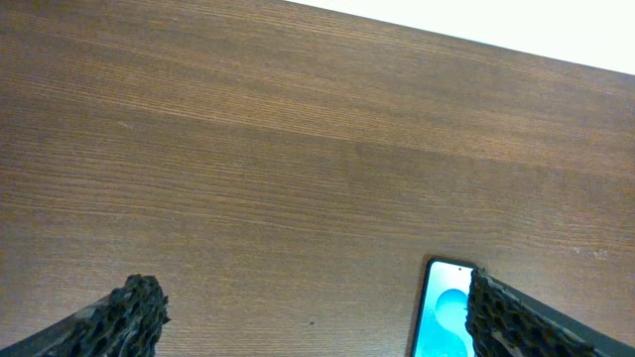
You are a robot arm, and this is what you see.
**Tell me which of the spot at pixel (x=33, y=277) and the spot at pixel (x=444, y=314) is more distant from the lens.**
The spot at pixel (x=444, y=314) is more distant.

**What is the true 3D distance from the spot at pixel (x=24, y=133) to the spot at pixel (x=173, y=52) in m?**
About 0.157 m, straight-line.

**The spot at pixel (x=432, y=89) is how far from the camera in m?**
Approximately 0.386 m.

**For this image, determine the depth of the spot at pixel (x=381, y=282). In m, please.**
Looks like 0.355 m.

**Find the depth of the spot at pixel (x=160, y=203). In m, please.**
It's roughly 0.318 m from the lens.

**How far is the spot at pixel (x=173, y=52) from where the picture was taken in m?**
The camera is 0.331 m from the spot at pixel (x=173, y=52).

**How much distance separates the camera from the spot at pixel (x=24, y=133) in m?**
0.299 m, roughly.

